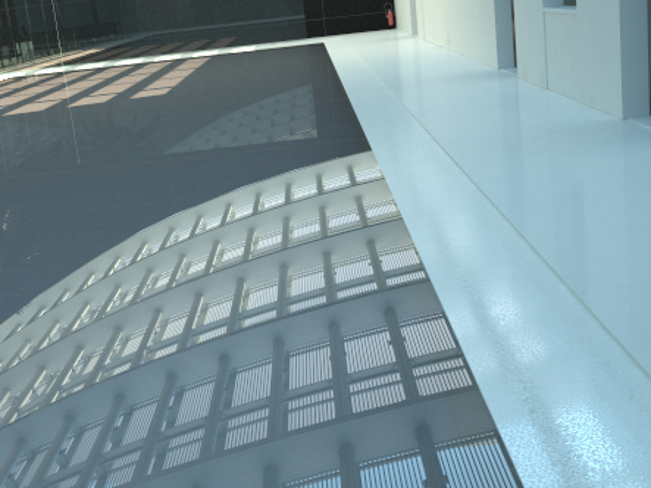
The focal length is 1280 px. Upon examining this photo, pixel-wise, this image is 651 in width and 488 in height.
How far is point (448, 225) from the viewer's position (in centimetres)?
761

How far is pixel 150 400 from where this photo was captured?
4.81 meters

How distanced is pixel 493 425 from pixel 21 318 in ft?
10.2

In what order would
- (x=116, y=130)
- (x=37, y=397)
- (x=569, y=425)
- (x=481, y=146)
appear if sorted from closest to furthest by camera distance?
1. (x=569, y=425)
2. (x=37, y=397)
3. (x=481, y=146)
4. (x=116, y=130)

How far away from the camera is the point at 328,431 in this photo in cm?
425

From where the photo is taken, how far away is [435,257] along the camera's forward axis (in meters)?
6.79

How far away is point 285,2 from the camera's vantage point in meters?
37.7

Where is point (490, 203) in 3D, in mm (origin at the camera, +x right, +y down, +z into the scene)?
(1025, -238, 8104)

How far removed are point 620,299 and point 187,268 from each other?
2.74 m

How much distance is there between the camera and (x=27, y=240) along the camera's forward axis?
8.79m

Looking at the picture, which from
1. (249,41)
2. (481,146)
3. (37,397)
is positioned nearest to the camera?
(37,397)

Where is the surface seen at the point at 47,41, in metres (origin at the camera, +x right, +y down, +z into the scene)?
(-7.93, -5.67, 37.73)

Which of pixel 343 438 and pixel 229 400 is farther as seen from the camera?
pixel 229 400

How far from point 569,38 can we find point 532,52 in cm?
219

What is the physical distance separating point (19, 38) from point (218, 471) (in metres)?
35.3

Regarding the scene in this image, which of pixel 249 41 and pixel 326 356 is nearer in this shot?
pixel 326 356

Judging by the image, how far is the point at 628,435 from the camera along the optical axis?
12.7ft

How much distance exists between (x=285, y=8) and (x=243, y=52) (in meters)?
2.75

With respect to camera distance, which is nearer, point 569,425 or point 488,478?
point 488,478

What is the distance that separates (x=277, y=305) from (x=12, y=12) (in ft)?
109

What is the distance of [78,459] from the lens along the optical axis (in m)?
4.23

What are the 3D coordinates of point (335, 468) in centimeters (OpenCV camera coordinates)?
(3, 69, 390)

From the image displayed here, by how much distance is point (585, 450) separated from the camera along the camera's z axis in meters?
3.80
